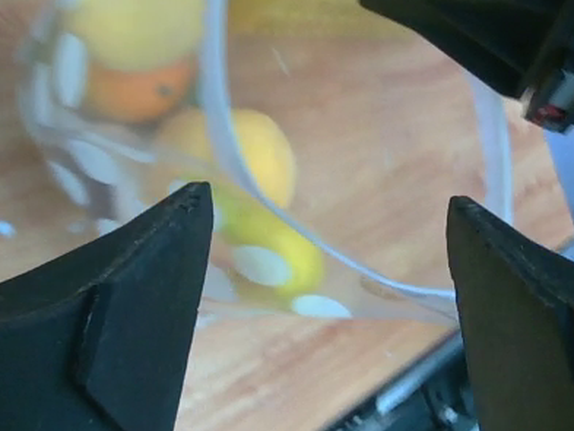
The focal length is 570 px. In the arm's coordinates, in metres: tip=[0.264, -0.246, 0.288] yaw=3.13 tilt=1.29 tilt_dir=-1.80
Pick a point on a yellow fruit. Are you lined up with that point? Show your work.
Yellow fruit: pixel (138, 13)
Where the gripper would land if lowered vertically: (66, 275)
Gap right in the picture ≈ -0.030 m (as if seen from straight overhead; perspective puts the point's pixel right of the landing spot)
Gap up in the picture ≈ 0.091 m
Picture right, in the arm's axes = (cos(yaw), sin(yaw)) = (cos(3.13), sin(3.13)) = (-1.000, 0.012)
Picture up, in the arm's axes = (-sin(yaw), cos(yaw)) = (-0.012, -1.000)
Move = gap right × picture right + gap up × picture up = -0.030 × (-1.000, 0.012) + 0.091 × (-0.012, -1.000) = (0.029, -0.091) m
Target = tip + move = (0.264, -0.246) + (0.029, -0.091) = (0.293, -0.337) m
Length of the move = √(0.029² + (-0.091)²) = 0.096 m
Lined up (within 0.02 m)? 0.096 ≥ 0.02, so no
